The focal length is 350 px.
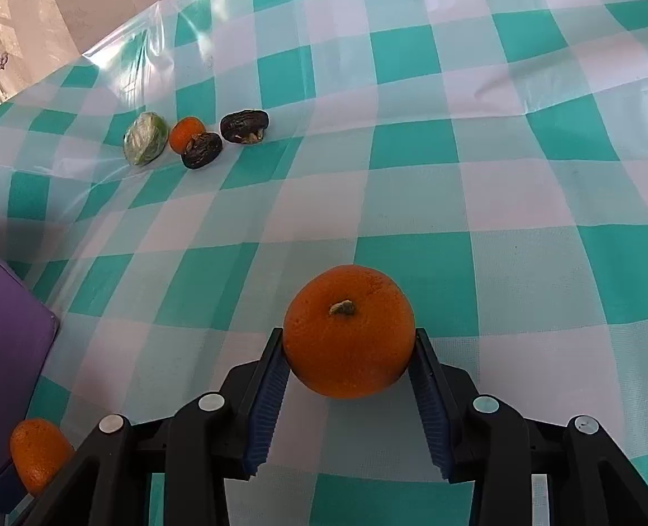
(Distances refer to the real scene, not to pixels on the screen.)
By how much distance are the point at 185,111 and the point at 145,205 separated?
13.5cm

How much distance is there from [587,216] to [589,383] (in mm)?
90

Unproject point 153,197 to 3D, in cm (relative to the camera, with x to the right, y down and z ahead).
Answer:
(-15.4, -5.7, 28.0)

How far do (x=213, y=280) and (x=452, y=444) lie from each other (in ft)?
0.508

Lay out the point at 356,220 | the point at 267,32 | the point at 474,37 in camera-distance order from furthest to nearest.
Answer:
the point at 267,32
the point at 474,37
the point at 356,220

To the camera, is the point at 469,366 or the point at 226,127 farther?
the point at 226,127

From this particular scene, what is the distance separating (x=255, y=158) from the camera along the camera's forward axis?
261 mm

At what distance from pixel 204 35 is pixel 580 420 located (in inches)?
17.01

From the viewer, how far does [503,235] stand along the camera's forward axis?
149mm

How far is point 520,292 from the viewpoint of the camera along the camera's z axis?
0.128m

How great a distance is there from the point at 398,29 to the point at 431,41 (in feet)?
0.110

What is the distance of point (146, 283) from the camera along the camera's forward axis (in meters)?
0.206

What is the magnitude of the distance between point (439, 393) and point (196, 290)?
148 mm

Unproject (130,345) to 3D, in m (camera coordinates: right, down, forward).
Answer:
(-0.114, 0.049, 0.176)

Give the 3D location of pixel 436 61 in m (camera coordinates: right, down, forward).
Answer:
(0.092, -0.169, 0.242)

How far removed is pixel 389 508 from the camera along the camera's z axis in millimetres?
94

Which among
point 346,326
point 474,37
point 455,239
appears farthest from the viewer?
point 474,37

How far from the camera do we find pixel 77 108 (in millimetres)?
346

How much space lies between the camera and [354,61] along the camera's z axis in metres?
0.269

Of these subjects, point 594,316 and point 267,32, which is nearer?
point 594,316

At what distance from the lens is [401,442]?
10.8cm

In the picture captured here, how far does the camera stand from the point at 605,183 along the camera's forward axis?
146 mm

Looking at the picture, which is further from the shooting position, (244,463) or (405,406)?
(405,406)
